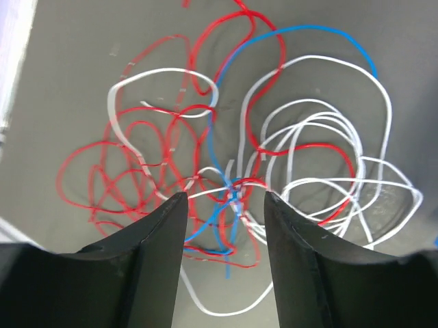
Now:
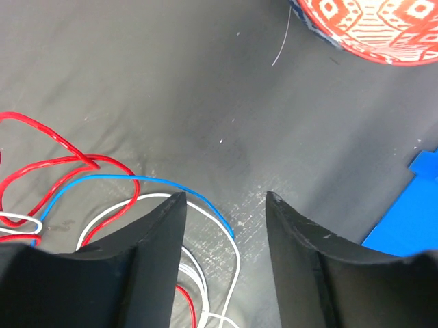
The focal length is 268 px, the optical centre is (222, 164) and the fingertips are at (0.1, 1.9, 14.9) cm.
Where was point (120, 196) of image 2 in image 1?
[267, 66]
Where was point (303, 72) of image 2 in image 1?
out of view
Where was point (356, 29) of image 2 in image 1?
out of view
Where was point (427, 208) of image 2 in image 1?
out of view
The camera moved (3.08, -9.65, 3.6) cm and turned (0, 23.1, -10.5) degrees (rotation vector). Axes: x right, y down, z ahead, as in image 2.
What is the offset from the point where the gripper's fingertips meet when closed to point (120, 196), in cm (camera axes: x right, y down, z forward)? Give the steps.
In image 1: (267, 66)
Lens distortion: small
With the camera's turn undone = (267, 66) rotated by (0, -23.1, 10.5) degrees = (175, 66)
Parallax in y = 66 - 196 = -130 px
Pixels from centre = 66 - 164 = -98 px
Depth = (focal length · move down - pixels from centre · move ahead) / parallax = (268 · (-9.65) - (-98) · 3.6) / (-130) = (-2586.2 - (-352.8)) / (-130) = -2233.4 / (-130) = 17.2 cm
Right of the camera = (x - centre x) · depth / focal length = (120 - 222) · 17.2 / 268 = -6.5 cm
Down from the camera = (y - centre y) · depth / focal length = (196 - 164) · 17.2 / 268 = 2.1 cm
Offset = (right, down, depth) - fingertips = (-6.5, 2.1, 17.2) - (0.1, 1.9, 14.9) = (-6.6, 0.2, 2.3) cm
Is that point where the fingertips would close? no
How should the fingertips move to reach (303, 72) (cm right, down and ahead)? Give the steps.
In image 1: out of view, so can't triangulate
Depth ≈ 16.4 cm
Right of the camera = (x - centre x) · depth / focal length = (303 - 222) · 16.4 / 268 = 5.0 cm
Down from the camera = (y - centre y) · depth / focal length = (72 - 164) · 16.4 / 268 = -5.6 cm
Offset = (right, down, depth) - fingertips = (5.0, -5.6, 16.4) - (0.1, 1.9, 14.9) = (4.9, -7.5, 1.5) cm
Is that point where the fingertips would close? no
